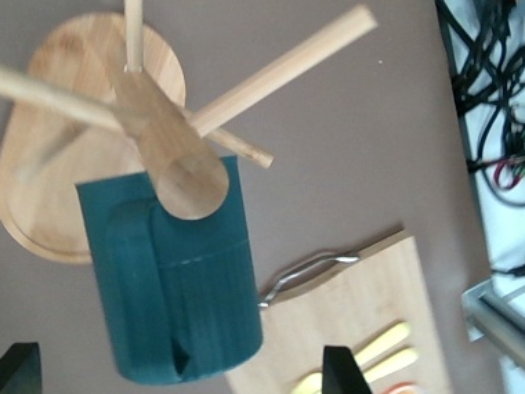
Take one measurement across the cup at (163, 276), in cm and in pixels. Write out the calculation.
Real size ≈ 6.7 cm
Opposite edges: (99, 288), (251, 261)
Size in pixels = sqrt((251 - 99)^2 + (288 - 261)^2) = 154 px
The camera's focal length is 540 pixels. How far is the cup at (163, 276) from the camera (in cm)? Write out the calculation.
Distance from the camera = focal length * real size / size in pixels = 540 * 6.7 / 154 = 23.5 cm
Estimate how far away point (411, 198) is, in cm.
56.3
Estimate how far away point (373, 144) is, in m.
0.53
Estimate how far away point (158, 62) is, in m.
0.44
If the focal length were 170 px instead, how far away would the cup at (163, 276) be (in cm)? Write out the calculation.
Distance from the camera = focal length * real size / size in pixels = 170 * 6.7 / 154 = 7.4 cm
